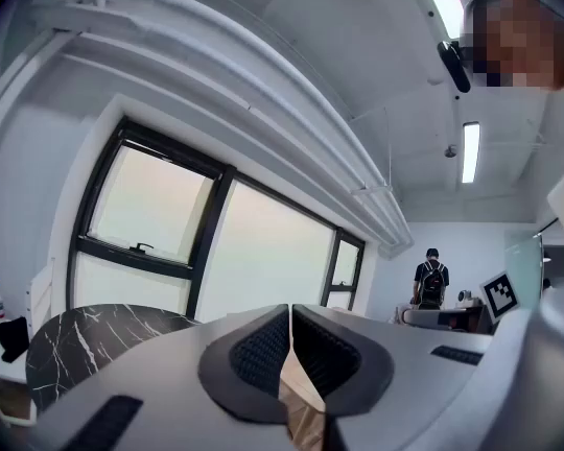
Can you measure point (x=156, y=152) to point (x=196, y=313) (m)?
Approx. 1.22 m
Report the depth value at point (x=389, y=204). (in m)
Approx. 1.55 m
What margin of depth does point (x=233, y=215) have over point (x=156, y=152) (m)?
Approx. 0.44 m
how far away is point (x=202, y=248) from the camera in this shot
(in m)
Approx. 1.07 m
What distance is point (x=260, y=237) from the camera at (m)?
Approx. 1.49 m
